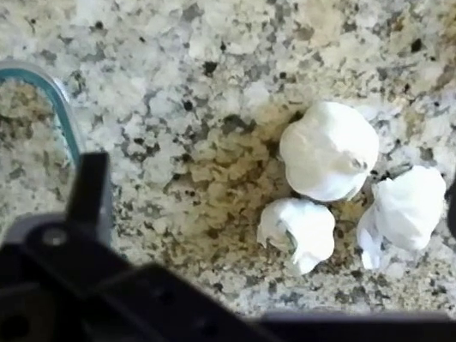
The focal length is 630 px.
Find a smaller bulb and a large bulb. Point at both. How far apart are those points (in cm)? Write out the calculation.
Smaller bulb: at (297, 233), depth ~ 39.3 cm
Large bulb: at (328, 150), depth ~ 36.5 cm
Difference across the image ~ 5.4 cm
Depth difference = 39.3 - 36.5 = 2.8 cm
Straight-line distance = sqrt(difference across the image**2 + depth difference**2) = sqrt(5.4**2 + 2.8**2) = 6.1 cm
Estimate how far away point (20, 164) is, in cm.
41.5
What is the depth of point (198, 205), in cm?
43.0
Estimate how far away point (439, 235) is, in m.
0.444
